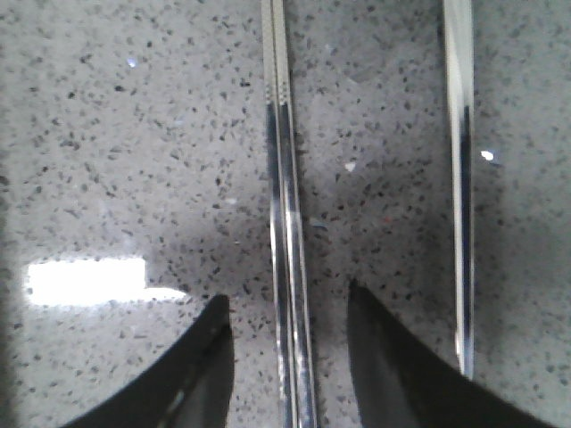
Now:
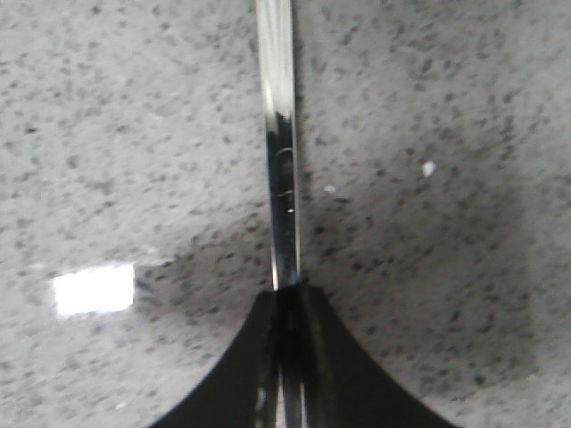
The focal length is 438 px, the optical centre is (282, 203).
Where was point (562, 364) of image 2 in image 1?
out of view
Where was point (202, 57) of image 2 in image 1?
[397, 35]
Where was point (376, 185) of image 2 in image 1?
[526, 153]
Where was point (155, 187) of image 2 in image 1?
[343, 141]
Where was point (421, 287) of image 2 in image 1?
[552, 242]
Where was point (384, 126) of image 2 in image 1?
[538, 105]
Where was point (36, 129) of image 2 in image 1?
[250, 83]
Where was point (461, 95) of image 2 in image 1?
out of view
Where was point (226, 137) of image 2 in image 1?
[407, 103]
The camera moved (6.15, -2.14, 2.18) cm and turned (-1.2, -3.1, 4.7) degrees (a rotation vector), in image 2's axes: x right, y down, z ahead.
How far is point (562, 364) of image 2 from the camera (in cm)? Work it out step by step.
Same point in image 1: out of view, so can't triangulate
Depth by eye ~ 12.5 cm
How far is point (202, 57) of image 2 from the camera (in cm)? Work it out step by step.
Same point in image 1: (397, 35)
Lens distortion: small
With the camera's turn undone = (397, 35) rotated by (1.2, 3.1, -4.7) degrees = (409, 12)
Shift in x = 409 - 202 = 207 px
Pixels from centre = 409 - 282 = 127 px
Depth = (focal length * move right - pixels from centre * move ahead) / shift = (438 * 6.15 - 127 * 2.18) / 207 = (2693.7 - 276.86) / 207 = 2416.84 / 207 = 11.7 cm
